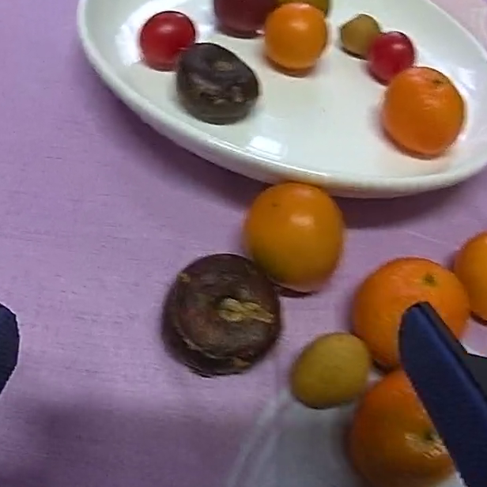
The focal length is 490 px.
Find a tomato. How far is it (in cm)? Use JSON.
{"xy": [167, 32], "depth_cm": 24.4}
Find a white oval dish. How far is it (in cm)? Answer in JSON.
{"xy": [313, 128], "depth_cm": 24.3}
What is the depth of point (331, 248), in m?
0.171
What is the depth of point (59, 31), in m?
0.278
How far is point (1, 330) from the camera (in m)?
0.102
